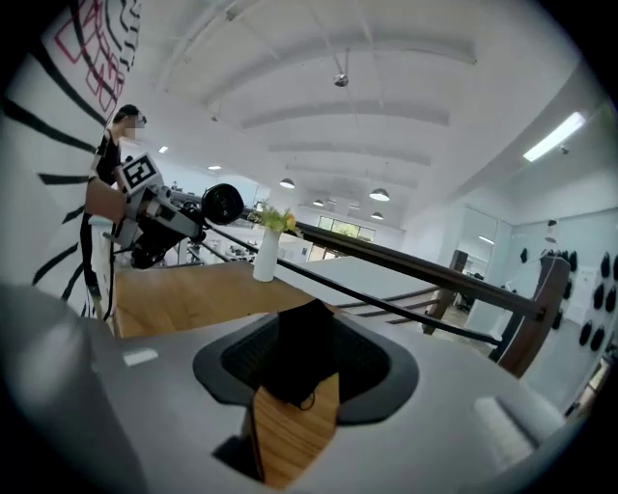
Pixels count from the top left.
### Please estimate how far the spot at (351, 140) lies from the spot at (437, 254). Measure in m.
3.12

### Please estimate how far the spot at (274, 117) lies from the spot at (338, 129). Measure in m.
1.58

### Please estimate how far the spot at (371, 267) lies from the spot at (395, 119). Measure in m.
2.84

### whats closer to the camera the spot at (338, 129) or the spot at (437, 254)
spot at (437, 254)

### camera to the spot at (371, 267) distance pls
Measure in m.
1.88

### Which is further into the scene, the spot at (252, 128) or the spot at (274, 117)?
spot at (252, 128)

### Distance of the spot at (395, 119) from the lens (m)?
2.05

